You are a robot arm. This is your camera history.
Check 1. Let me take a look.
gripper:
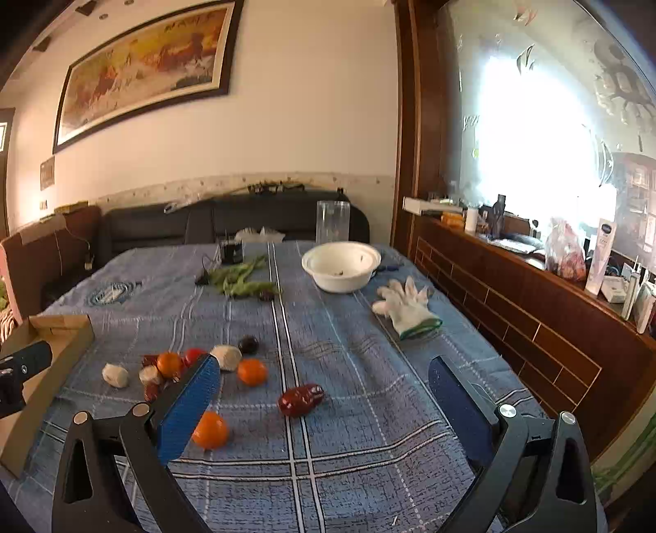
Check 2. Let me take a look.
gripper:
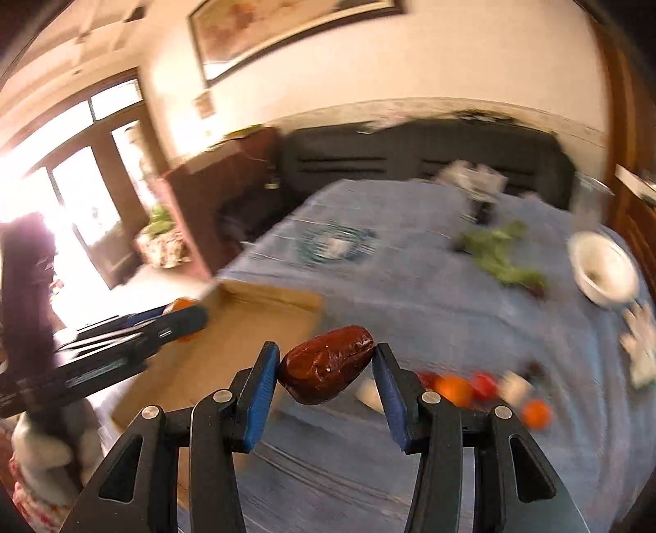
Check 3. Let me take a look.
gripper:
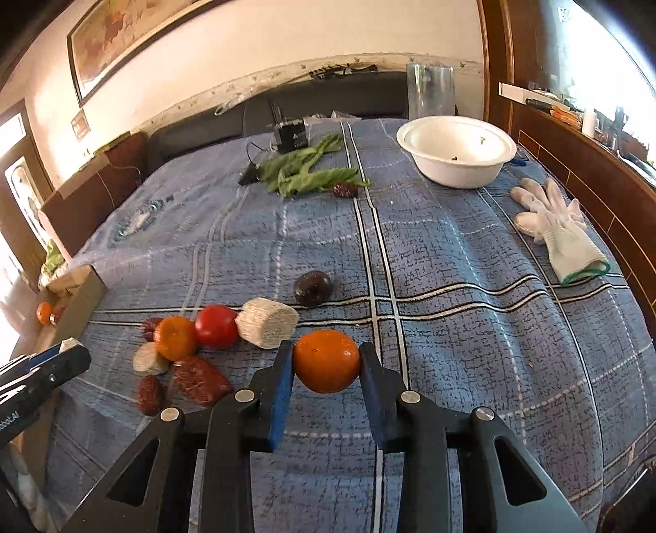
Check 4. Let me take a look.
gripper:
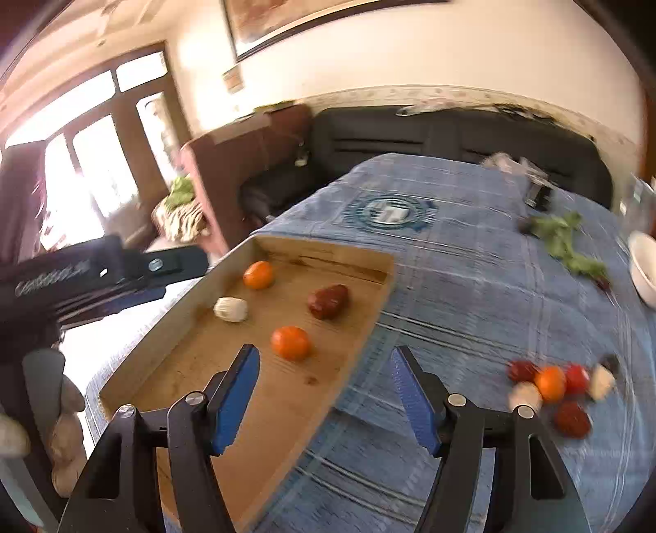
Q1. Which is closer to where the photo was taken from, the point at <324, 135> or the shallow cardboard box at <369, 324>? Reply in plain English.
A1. Looking at the point at <324, 135> and the shallow cardboard box at <369, 324>, the camera sits closer to the shallow cardboard box at <369, 324>.

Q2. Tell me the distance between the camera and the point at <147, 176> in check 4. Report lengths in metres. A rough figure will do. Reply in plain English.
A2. Looking through the camera, the point at <147, 176> in check 4 is about 2.36 metres away.

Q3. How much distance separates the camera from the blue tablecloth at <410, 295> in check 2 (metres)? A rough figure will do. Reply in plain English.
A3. The distance from the camera to the blue tablecloth at <410, 295> in check 2 is 0.34 metres.

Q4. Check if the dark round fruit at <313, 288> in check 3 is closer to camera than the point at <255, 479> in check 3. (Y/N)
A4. N

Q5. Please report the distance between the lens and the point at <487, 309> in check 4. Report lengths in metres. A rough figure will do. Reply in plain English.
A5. The point at <487, 309> in check 4 has a depth from the camera of 0.22 metres.

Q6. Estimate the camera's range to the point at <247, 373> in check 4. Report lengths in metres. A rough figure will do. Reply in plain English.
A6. The point at <247, 373> in check 4 appears at a camera distance of 0.09 metres.

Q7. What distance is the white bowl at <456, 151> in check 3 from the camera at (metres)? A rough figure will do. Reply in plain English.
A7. The estimated depth of the white bowl at <456, 151> in check 3 from the camera is 0.27 metres.

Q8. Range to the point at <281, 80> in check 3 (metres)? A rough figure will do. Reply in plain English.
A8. Seen from the camera, the point at <281, 80> in check 3 lies at a depth of 1.06 metres.

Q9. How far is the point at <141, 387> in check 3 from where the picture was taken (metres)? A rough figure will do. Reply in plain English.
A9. The distance from the camera to the point at <141, 387> in check 3 comes out to 0.13 metres.

